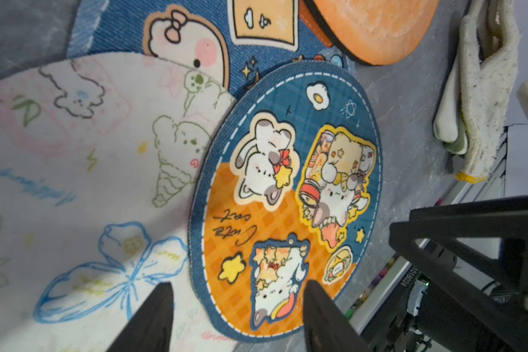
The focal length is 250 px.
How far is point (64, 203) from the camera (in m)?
0.10
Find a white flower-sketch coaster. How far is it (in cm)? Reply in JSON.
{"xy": [25, 186], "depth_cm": 9.2}
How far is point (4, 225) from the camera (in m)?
0.09
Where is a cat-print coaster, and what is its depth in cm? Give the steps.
Position in the image: (285, 204)
Opposite edges: (252, 341), (320, 62)
Size in the image = √((320 - 252)² + (341 - 62)²) = 287 px
Actual size ≈ 17.1 cm
Distance from the camera = focal length · actual size / size in the image = 250 · 17.1 / 287 = 14.9 cm
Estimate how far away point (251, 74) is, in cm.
13.6
